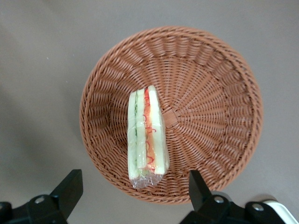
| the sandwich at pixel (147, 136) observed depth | 25.3 cm. |
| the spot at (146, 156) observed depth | 23.7 cm. |
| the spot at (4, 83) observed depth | 33.7 cm. |
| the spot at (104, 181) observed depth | 36.9 cm. |
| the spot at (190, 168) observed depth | 34.9 cm. |
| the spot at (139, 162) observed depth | 23.2 cm. |
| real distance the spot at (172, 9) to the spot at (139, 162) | 26.2 cm. |
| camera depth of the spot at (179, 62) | 31.7 cm. |
